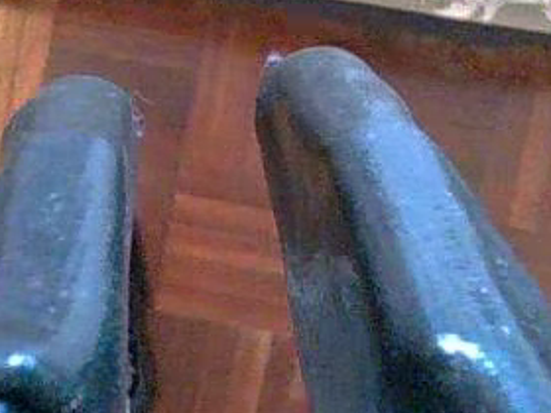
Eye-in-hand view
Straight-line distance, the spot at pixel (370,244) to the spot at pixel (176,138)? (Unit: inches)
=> Roughly 24.6 inches
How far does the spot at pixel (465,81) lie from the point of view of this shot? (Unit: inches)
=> Roughly 27.6 inches
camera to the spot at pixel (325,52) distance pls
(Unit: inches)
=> Roughly 3.6 inches
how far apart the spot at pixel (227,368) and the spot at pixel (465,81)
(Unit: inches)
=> Roughly 13.0 inches
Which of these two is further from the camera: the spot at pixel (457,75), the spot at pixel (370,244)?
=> The spot at pixel (457,75)
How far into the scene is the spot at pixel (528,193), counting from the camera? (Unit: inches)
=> Roughly 28.5 inches
